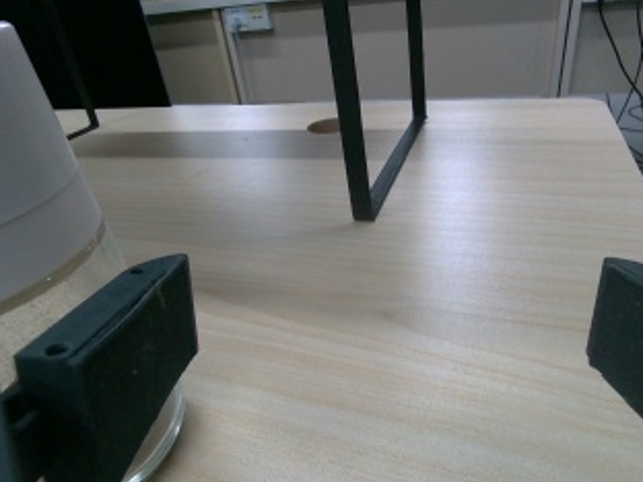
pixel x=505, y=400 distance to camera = 0.153 m
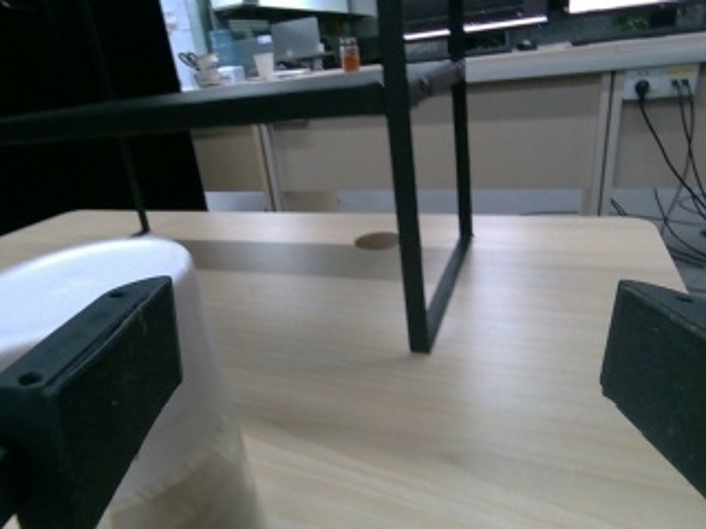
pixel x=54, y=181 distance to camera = 1.225 m
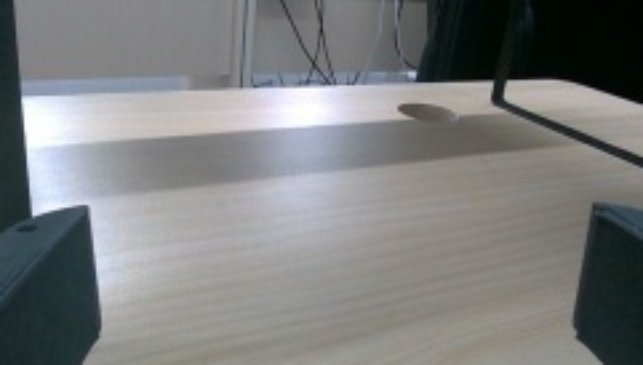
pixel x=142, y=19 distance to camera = 1.355 m
